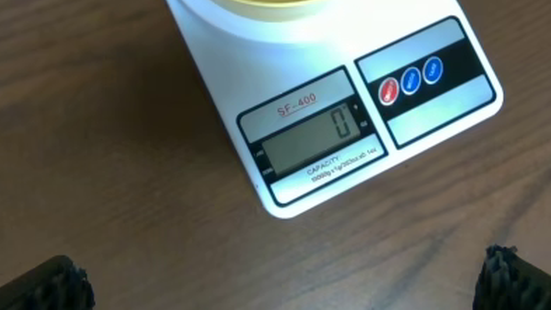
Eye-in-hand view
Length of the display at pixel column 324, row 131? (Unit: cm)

5.1 centimetres

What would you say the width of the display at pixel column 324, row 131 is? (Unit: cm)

2.0 centimetres

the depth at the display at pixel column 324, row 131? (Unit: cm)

24.9 centimetres

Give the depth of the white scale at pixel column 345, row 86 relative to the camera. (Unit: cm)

25.3 centimetres

